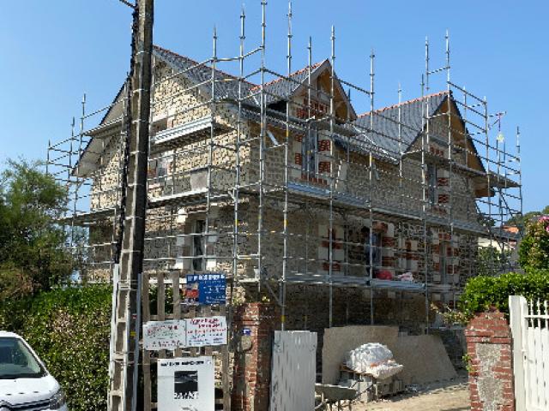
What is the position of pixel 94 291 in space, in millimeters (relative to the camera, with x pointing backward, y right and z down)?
(-11234, -3361, 1612)

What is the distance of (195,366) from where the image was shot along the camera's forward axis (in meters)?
9.12

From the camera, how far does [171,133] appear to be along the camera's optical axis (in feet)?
52.3

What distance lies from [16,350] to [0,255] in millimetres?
5675

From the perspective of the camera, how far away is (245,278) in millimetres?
12945

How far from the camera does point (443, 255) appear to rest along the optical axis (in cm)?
2050

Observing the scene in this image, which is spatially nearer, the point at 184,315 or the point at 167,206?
the point at 184,315

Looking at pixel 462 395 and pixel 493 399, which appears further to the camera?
pixel 462 395

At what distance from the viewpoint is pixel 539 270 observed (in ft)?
38.8

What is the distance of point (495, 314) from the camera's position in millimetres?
8398

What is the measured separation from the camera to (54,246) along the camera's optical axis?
15.0 m

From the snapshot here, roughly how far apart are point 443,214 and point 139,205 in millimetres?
14031

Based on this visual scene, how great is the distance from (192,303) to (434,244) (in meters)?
12.5

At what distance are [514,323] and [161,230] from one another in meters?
11.0

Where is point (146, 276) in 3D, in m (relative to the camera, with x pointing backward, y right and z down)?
(-9.28, -1.98, 1.09)

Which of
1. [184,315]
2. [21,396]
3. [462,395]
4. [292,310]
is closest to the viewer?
[21,396]

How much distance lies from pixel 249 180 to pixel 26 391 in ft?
26.4

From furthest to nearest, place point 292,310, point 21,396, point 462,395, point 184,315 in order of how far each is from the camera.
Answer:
point 292,310, point 462,395, point 184,315, point 21,396

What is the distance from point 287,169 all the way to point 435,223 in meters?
6.15

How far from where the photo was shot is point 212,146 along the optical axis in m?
13.9

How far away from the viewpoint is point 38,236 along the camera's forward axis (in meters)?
15.1

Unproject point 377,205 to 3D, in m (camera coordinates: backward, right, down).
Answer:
(-15.91, 2.74, -0.01)

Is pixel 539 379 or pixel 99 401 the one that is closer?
pixel 539 379
